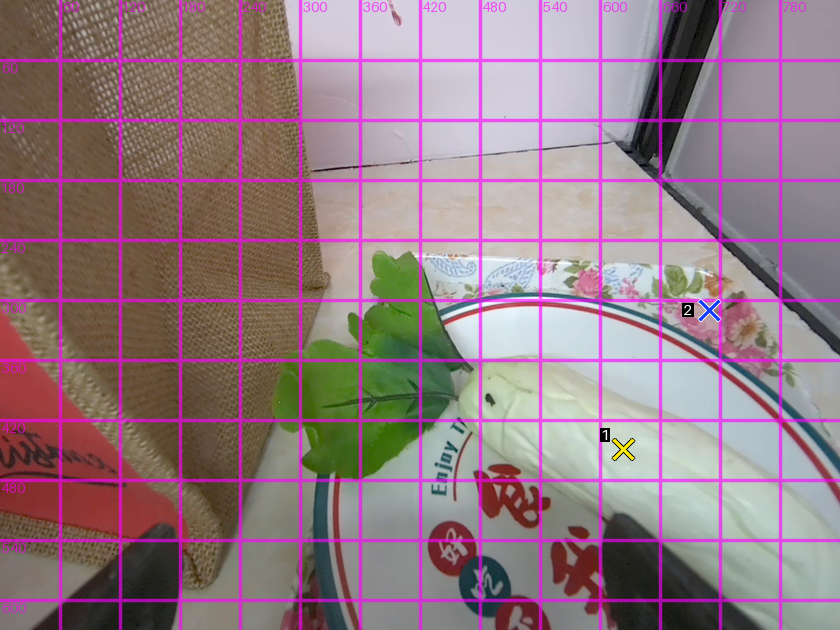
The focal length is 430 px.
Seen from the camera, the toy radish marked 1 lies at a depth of 6.1 in.
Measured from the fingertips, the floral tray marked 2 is 10.1 in away.
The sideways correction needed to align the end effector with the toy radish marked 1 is 3.3 in to the right.
